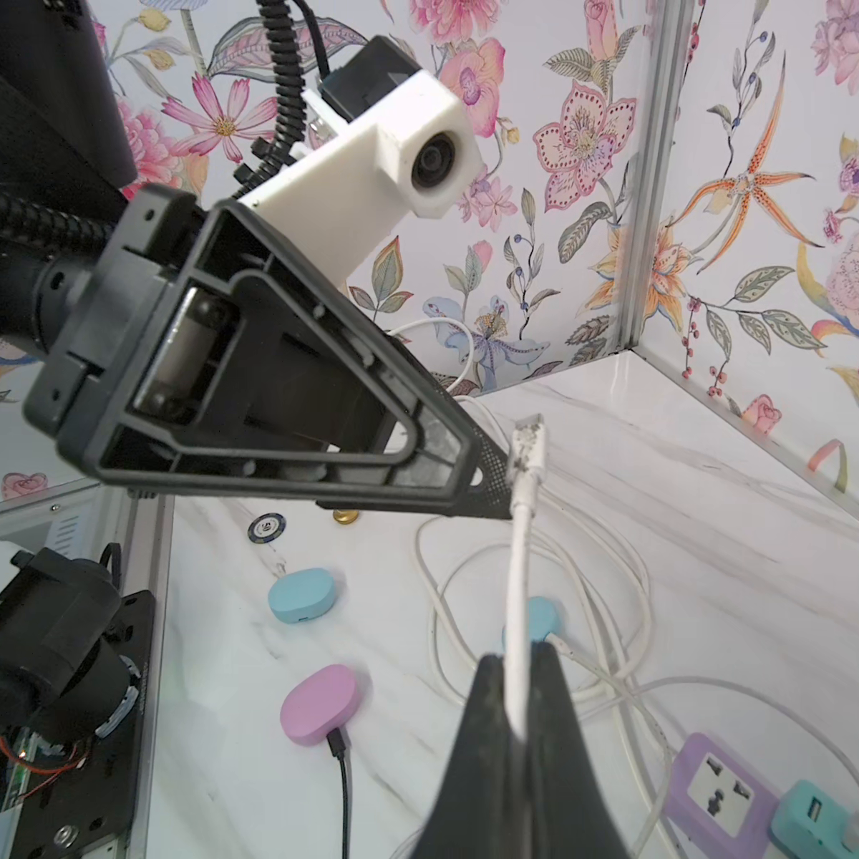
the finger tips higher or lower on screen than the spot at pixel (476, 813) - Higher
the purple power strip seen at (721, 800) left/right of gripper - Right
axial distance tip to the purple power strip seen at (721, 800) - 12.0 cm
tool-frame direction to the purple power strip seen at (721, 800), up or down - Down
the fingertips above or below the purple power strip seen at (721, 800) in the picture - Above
